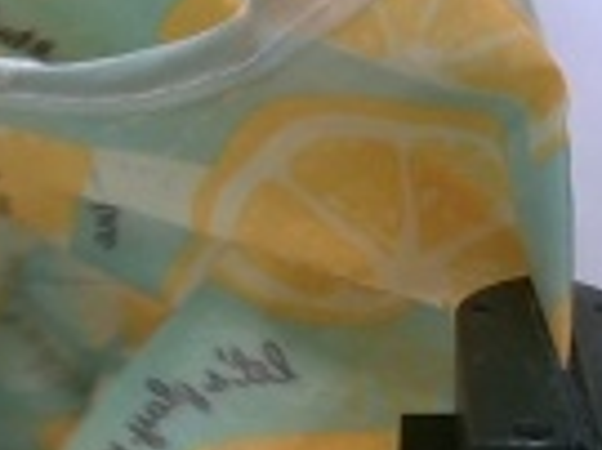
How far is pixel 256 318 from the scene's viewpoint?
0.15 meters

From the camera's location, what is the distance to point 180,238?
0.524ft

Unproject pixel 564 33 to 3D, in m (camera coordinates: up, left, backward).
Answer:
(0.043, -0.059, -0.214)

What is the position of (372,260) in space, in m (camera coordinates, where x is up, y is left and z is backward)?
(-0.005, -0.011, -0.147)

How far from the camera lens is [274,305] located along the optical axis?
0.15 meters

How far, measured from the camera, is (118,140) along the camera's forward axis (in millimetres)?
147

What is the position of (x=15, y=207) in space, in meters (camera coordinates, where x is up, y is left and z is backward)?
(0.003, 0.047, -0.172)

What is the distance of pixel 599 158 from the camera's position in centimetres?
20.1

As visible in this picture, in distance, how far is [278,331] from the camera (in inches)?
5.82

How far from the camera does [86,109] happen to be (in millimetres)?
142

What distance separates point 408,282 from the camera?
146 millimetres

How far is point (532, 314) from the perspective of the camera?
0.404 feet
